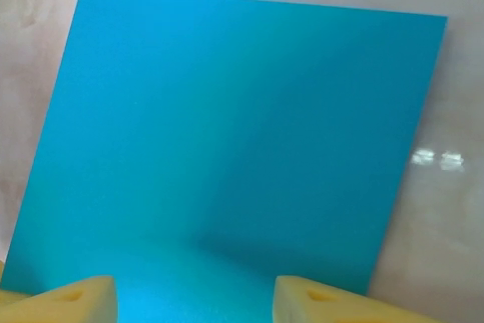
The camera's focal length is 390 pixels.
how much sideways and how much vertical for the gripper to target the sheet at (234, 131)
Report lengths in centimeters.
Answer:
right: 0.9cm and up: 3.4cm
Distance of the sheet from the lens (centimeters)?
Answer:
9.6cm
